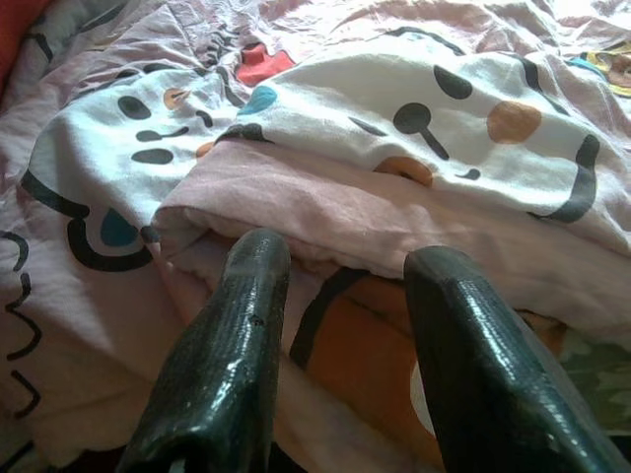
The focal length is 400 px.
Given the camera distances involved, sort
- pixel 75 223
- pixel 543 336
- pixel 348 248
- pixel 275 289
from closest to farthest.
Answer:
pixel 275 289
pixel 348 248
pixel 543 336
pixel 75 223

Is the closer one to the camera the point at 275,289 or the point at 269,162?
the point at 275,289

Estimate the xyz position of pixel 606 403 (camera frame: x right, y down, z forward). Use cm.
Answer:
(21.1, 12.1, 28.6)

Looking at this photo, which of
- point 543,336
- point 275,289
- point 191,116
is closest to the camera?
point 275,289

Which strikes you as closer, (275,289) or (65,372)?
(275,289)

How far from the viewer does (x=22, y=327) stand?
22.5 centimetres

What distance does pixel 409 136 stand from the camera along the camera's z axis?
0.671 feet

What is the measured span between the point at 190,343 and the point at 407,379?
0.16 m

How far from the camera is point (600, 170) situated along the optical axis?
20.9cm

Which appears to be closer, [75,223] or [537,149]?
[537,149]

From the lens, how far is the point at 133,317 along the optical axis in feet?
0.71

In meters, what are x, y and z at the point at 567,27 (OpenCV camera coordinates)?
(0.212, -0.176, 0.331)

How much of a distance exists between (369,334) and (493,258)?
6.9 cm

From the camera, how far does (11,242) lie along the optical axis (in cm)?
23.7

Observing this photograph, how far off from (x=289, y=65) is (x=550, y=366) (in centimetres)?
34.4

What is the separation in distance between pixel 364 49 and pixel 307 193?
0.323ft

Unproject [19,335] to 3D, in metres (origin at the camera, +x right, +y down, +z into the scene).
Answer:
(-0.169, 0.057, 0.226)

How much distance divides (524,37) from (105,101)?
0.965 feet

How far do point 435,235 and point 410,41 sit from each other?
0.13 metres

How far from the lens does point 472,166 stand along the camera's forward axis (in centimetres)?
20.0

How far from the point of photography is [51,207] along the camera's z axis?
0.787 ft

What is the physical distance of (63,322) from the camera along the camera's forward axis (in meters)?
0.22

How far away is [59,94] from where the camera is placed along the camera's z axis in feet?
1.16
